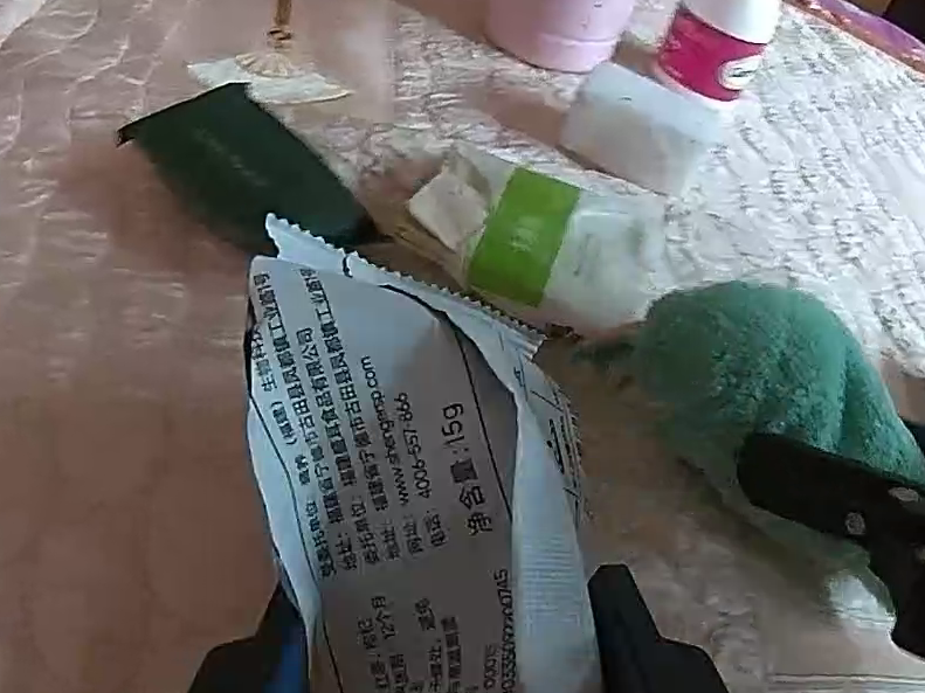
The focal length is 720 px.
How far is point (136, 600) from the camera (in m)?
0.151
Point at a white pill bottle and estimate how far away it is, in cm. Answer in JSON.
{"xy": [726, 8], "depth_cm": 28.5}
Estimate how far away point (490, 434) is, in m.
0.105
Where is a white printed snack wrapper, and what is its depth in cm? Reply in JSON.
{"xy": [428, 441], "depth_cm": 10.5}
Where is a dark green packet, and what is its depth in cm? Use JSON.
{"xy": [241, 160], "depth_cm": 19.6}
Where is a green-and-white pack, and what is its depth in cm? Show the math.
Position in the image: (545, 236)
Edges: (409, 210), (655, 277)
Span in pixels = √((655 − 409)² + (277 − 210)²) = 255 px
Actual span ≈ 7.8 cm
Depth = focal length × actual span / span in pixels = 720 × 7.8 / 255 = 22.0 cm
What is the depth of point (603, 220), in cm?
22.0
